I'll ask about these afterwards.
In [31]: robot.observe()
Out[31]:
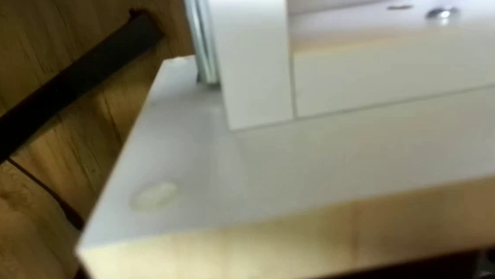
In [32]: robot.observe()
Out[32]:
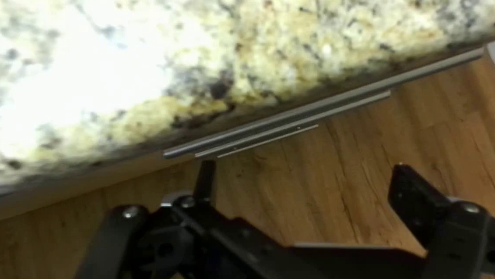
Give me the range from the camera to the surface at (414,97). 37.9 inches.
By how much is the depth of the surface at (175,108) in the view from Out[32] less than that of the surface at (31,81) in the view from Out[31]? 29.5 inches.
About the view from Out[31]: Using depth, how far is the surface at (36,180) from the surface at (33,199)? 2.8 inches.
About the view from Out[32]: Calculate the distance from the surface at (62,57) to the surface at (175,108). 1.7 inches.
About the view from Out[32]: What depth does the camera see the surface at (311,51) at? 4.6 inches.
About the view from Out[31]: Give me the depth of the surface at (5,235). 40.6 inches.
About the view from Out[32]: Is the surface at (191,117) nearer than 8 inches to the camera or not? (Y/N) Y.
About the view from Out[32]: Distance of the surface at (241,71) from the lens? 4.6 inches.
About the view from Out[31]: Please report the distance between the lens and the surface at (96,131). 36.5 inches.
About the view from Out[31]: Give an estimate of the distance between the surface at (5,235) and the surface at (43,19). 27.5 inches.
